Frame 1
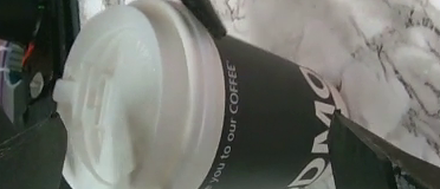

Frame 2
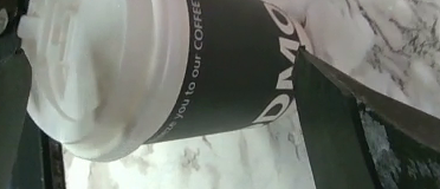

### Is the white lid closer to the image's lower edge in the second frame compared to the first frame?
no

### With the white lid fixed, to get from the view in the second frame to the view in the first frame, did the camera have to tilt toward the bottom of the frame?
no

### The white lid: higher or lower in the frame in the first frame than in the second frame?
lower

